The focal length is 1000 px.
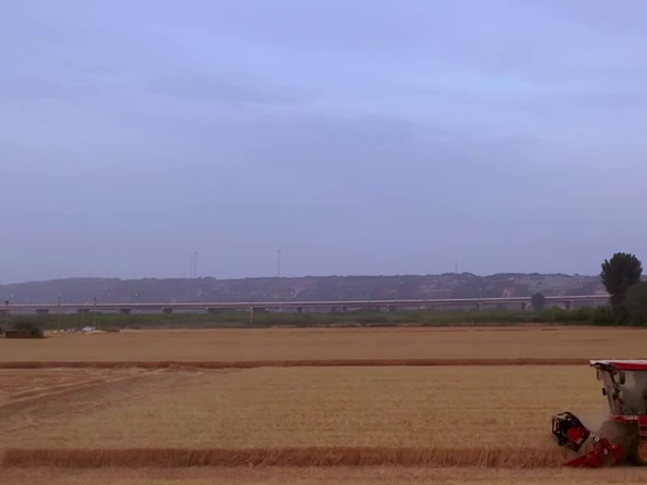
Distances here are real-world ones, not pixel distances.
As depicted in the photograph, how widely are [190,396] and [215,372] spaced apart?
15073 mm

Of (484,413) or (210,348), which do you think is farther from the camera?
(210,348)

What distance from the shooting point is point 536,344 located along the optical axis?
74.7m

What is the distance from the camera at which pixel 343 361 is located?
177 ft

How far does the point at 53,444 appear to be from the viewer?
74.7ft

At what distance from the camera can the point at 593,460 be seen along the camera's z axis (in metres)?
19.4

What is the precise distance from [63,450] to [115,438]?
165 cm

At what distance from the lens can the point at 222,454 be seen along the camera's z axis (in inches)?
843

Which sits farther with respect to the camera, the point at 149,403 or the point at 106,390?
the point at 106,390

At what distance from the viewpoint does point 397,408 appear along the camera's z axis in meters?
27.7

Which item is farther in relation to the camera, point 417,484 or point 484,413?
point 484,413

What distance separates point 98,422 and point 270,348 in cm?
4538

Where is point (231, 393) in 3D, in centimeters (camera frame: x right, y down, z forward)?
(-313, 514, 3456)

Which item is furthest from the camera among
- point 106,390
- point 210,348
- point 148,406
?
point 210,348

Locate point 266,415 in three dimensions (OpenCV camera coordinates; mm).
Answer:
(-1483, 4598, 26811)

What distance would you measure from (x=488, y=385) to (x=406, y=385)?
2.93 metres

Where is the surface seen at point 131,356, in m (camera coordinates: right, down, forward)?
(-11.77, 6.96, 62.38)

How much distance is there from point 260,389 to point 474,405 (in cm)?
975

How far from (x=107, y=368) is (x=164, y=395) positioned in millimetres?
18683

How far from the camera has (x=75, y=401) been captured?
3587 centimetres

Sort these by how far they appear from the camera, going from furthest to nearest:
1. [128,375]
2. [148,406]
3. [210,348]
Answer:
[210,348]
[128,375]
[148,406]

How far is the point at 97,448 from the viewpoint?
21.8 meters

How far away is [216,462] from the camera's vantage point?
2131 centimetres
